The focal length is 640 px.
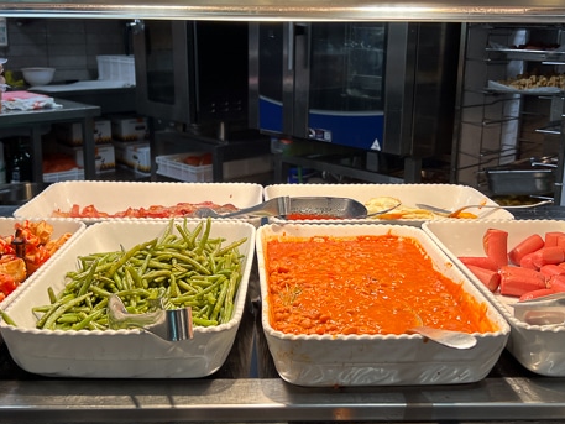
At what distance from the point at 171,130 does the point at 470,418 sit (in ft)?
12.9

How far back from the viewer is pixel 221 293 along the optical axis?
1209 millimetres

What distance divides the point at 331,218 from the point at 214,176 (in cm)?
279

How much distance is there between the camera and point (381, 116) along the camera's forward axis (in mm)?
3393

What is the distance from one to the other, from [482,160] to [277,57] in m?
1.34

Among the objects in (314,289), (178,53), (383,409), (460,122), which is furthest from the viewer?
(178,53)

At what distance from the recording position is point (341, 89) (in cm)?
359

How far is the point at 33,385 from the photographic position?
1.06m

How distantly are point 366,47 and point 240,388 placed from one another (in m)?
2.70

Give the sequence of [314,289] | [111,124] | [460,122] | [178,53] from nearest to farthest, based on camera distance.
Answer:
[314,289] < [460,122] < [178,53] < [111,124]

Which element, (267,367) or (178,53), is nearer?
(267,367)

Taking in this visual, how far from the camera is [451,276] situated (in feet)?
4.33

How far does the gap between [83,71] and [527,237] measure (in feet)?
19.6

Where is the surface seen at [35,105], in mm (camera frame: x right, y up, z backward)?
(-1556, 669, -3957)

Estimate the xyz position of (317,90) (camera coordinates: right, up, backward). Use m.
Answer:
(0.20, 0.71, -3.70)

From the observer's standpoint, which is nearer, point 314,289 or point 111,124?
point 314,289

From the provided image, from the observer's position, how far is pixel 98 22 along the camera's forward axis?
6.64 metres

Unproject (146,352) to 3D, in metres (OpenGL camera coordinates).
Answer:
(-0.22, -0.22, -1.03)

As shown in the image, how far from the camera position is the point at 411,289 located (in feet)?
4.16

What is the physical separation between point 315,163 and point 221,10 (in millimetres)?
2798

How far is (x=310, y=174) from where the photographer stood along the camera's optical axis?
4.14m

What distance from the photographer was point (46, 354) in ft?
3.40

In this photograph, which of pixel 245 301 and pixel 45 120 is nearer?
pixel 245 301
